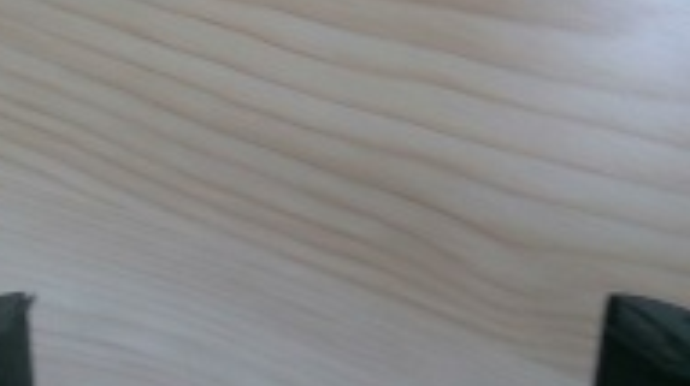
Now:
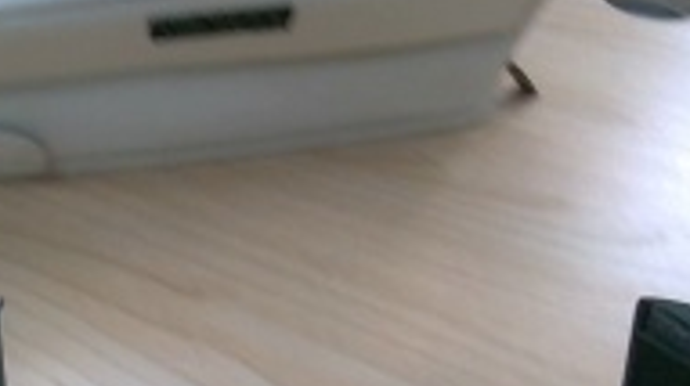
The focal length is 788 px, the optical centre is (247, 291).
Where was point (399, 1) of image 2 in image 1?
out of view
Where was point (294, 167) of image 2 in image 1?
out of view
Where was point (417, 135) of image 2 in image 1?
out of view
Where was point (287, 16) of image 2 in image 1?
out of view
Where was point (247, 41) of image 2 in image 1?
out of view
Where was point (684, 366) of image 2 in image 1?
on the gripper
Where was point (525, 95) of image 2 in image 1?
out of view
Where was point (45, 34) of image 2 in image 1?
out of view
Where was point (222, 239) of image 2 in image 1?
out of view
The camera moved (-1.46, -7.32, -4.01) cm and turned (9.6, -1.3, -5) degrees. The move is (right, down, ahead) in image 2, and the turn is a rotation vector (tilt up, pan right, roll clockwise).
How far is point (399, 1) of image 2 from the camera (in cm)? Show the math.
In image 1: out of view, so can't triangulate
Depth ≈ 22.2 cm
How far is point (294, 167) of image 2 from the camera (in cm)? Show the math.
In image 1: out of view, so can't triangulate
Depth ≈ 28.2 cm
